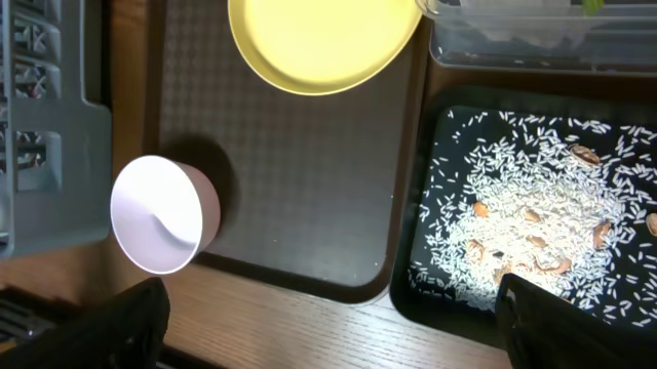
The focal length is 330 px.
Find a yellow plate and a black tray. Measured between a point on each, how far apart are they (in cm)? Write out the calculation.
Yellow plate: pixel (318, 44), depth: about 30.8 cm
Black tray: pixel (429, 311), depth: about 28.7 cm
Offset across the image: about 25.8 cm
Depth offset = 30.8 - 28.7 = 2.1 cm
Straight-line distance = sqrt(offset across the image^2 + depth offset^2) = sqrt(25.8^2 + 2.1^2) = 25.9 cm
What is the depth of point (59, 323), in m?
0.433
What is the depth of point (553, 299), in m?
0.075
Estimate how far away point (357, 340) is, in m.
0.316
